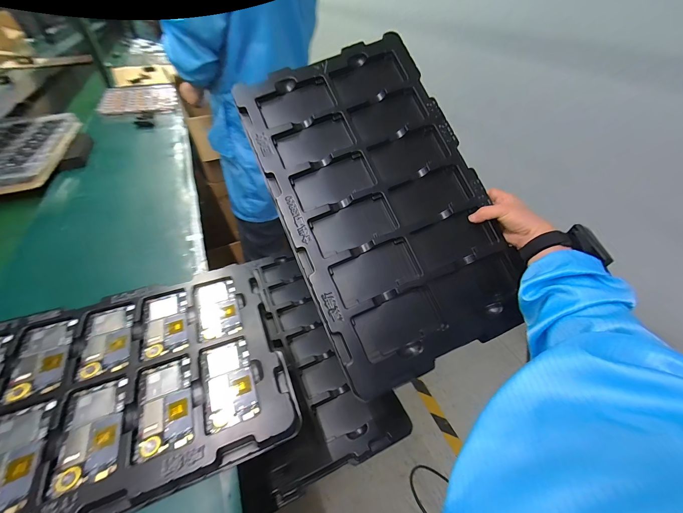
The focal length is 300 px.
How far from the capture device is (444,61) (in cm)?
154.0

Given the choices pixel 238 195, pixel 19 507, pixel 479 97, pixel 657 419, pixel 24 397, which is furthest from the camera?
pixel 479 97

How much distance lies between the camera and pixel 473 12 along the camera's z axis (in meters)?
1.30

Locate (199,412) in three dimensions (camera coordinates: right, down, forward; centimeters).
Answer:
(-19.0, 20.8, 39.4)

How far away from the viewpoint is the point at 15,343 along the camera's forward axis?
0.46m

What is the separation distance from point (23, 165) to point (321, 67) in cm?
86.9

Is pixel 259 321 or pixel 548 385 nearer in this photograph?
pixel 548 385

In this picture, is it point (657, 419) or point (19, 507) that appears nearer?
point (657, 419)

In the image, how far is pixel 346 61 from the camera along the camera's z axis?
54.3cm

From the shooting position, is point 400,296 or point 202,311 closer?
point 400,296

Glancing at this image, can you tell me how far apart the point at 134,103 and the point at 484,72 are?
152.4 centimetres

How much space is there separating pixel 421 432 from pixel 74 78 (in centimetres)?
296.3

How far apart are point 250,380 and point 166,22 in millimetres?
746

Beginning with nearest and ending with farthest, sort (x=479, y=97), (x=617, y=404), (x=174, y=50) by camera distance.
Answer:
(x=617, y=404), (x=174, y=50), (x=479, y=97)

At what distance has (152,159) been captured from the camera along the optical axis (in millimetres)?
1126

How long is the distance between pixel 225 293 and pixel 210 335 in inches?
3.50

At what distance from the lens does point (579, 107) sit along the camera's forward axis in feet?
2.20

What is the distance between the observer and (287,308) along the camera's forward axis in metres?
0.74

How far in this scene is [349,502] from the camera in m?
0.92

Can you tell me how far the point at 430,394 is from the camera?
1.16 metres

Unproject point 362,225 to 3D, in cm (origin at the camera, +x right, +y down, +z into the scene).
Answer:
(3.6, -5.4, 50.5)

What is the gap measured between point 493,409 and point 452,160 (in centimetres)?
39.6

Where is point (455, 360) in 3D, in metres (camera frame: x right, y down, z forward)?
(0.474, 0.433, 1.228)
